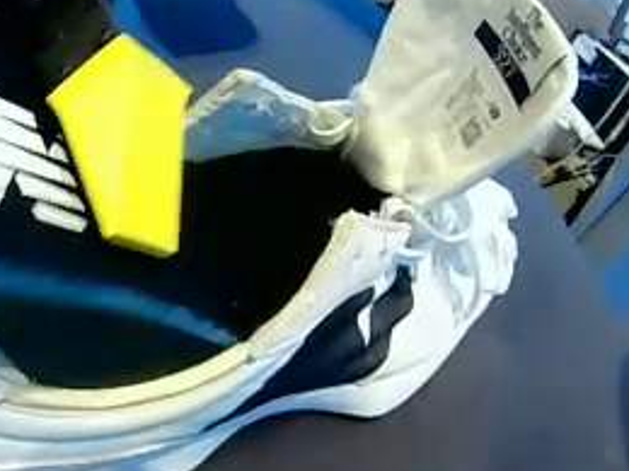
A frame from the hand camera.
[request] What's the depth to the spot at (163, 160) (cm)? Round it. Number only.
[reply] 9
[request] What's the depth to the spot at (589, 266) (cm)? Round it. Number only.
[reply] 38
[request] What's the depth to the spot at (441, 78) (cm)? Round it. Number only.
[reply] 17
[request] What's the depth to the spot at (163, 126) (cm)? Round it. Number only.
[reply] 9
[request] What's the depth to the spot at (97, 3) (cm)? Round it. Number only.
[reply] 10
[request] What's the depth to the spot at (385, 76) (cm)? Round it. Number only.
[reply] 18
